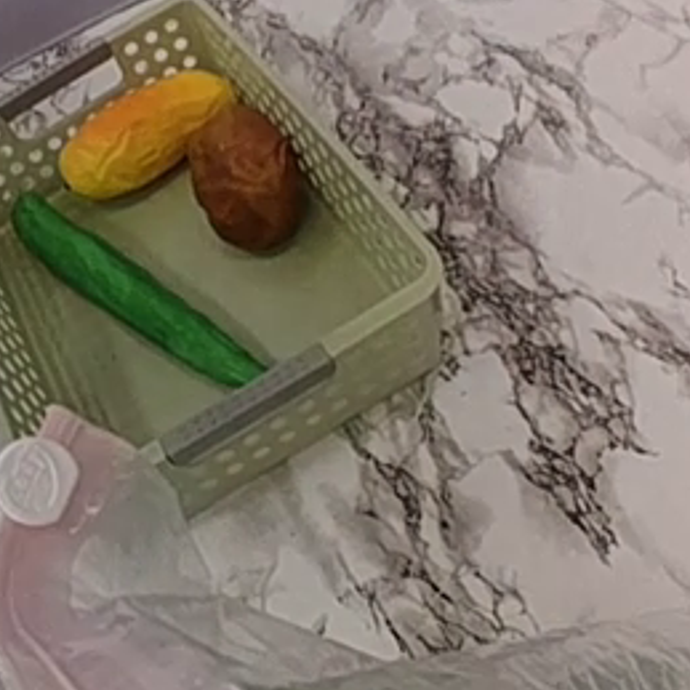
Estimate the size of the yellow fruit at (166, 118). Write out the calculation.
Actual size ≈ 11.8 cm
Edges: (67, 185), (224, 80)
Size in pixels = √((224 − 67)² + (185 − 80)²) = 189 px
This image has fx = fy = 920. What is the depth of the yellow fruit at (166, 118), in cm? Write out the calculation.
Depth = focal length × actual size ÷ size in pixels = 920 × 11.8 ÷ 189 = 57.4 cm
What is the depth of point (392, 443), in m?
0.447
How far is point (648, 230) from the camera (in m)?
0.455
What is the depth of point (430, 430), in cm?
44.4
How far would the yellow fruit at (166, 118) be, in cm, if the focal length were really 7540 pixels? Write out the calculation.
Depth = focal length × actual size ÷ size in pixels = 7540 × 11.8 ÷ 189 = 470.8 cm
